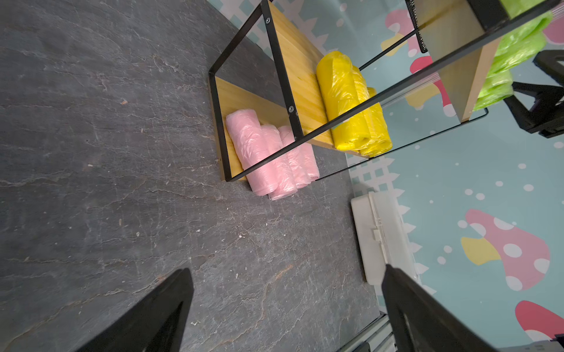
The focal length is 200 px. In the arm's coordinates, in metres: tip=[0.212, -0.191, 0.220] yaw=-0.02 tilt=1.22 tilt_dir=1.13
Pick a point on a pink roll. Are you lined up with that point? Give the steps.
Pink roll: at (241, 121)
Going straight down, the gripper lands at: (144, 294)
Error right in the image ≈ 0.052 m
Error up in the image ≈ 0.240 m
Image right, in the arm's axes = (cos(yaw), sin(yaw)) = (cos(-0.02), sin(-0.02)) = (1.000, -0.020)
Image up, in the arm's axes = (-sin(yaw), cos(yaw)) = (0.020, 1.000)
Move = error right · image right + error up · image up = 0.052 · (1.000, -0.020) + 0.240 · (0.020, 1.000) = (0.057, 0.239) m
Goal = tip + move = (0.212, -0.191) + (0.057, 0.239) = (0.269, 0.048) m
Distance to move = √(0.057² + 0.239²) = 0.246 m
Lined up (within 0.02 m)? 0.246 ≥ 0.02, so no
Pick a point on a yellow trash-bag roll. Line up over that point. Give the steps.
Yellow trash-bag roll: at (351, 135)
Going straight down, the gripper lands at: (144, 294)
Error right in the image ≈ 0.136 m
Error up in the image ≈ 0.176 m
Image right, in the arm's axes = (cos(yaw), sin(yaw)) = (cos(-0.02), sin(-0.02)) = (1.000, -0.020)
Image up, in the arm's axes = (-sin(yaw), cos(yaw)) = (0.020, 1.000)
Move = error right · image right + error up · image up = 0.136 · (1.000, -0.020) + 0.176 · (0.020, 1.000) = (0.140, 0.173) m
Goal = tip + move = (0.212, -0.191) + (0.140, 0.173) = (0.352, -0.018) m
Distance to move = √(0.140² + 0.173²) = 0.223 m
Lined up to begin with (within 0.02 m)? 0.223 ≥ 0.02, so no
